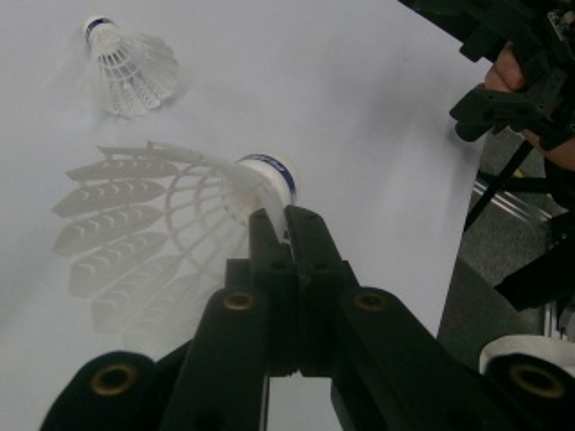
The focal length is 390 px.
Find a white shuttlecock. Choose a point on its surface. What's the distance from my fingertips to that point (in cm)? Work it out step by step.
Where the fingertips would meet: at (278, 241), depth ≈ 11.4 cm
White shuttlecock: at (133, 65), depth ≈ 30.0 cm
Ahead = object depth − fingertip depth = 30.0 − 11.4 = 18.6 cm
Right of the fingertips ≈ -9.5 cm
Down from the fingertips ≈ -12.3 cm
Total distance = √(ahead² + right² + down²) = √(18.6² + (-9.5)² + (-12.3)²) = 24.2 cm
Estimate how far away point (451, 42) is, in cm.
43.3
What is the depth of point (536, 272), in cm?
52.9
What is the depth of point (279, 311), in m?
0.08
